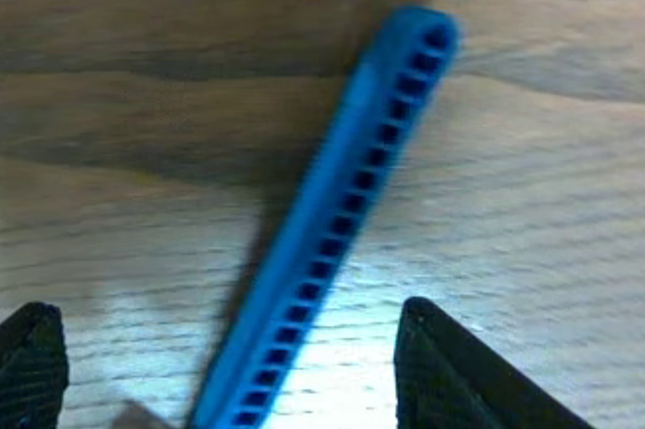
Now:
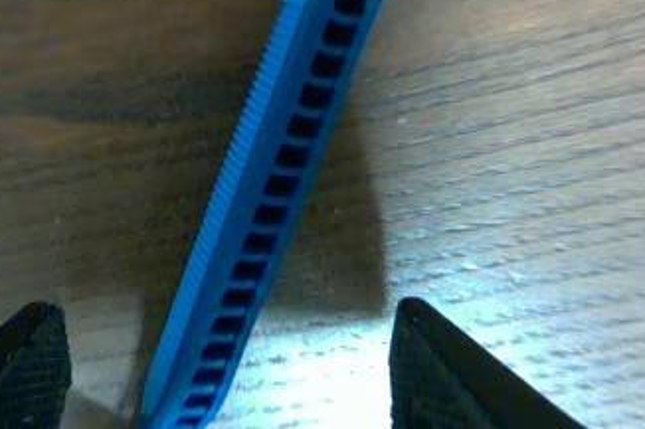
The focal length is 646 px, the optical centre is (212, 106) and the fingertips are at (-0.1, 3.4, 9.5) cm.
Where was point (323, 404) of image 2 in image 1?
out of view
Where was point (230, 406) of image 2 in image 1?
[267, 427]
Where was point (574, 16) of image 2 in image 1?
[575, 131]
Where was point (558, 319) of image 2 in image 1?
[547, 379]
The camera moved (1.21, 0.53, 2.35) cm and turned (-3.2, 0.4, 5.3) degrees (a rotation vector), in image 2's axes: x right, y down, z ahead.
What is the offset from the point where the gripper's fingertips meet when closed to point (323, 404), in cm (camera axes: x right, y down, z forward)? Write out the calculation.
Match in image 1: out of view, so can't triangulate
Depth ≈ 10.5 cm
Right of the camera = (x − centre x) × depth / focal length = (323 − 212) × 10.5 / 646 = 1.8 cm
Down from the camera = (y − centre y) × depth / focal length = (404 − 106) × 10.5 / 646 = 4.8 cm
Offset = (right, down, depth) − fingertips = (1.8, 4.8, 10.5) − (-0.1, 3.4, 9.5) = (1.9, 1.4, 1.0) cm
Would the fingertips close on that exact spot? maybe
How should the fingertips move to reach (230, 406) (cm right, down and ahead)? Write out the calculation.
Match in image 1: (267, 427)
Lens distortion: small
With the camera's turn undone = (267, 427) rotated by (3.2, -0.4, -5.3) degrees = (288, 377)
Parallax in x = 288 − 230 = 58 px
Pixels from centre = 288 − 212 = 76 px
Depth = (focal length × move right − pixels from centre × move ahead) / parallax = (646 × 1.21 − 76 × 2.35) / 58 = (781.66 − 178.6) / 58 = 603.06 / 58 = 10.4 cm
Right of the camera = (x − centre x) × depth / focal length = (230 − 212) × 10.4 / 646 = 0.3 cm
Down from the camera = (y − centre y) × depth / focal length = (406 − 106) × 10.4 / 646 = 4.8 cm
Offset = (right, down, depth) − fingertips = (0.3, 4.8, 10.4) − (-0.1, 3.4, 9.5) = (0.4, 1.4, 0.9) cm
Would the fingertips close on that exact spot? maybe
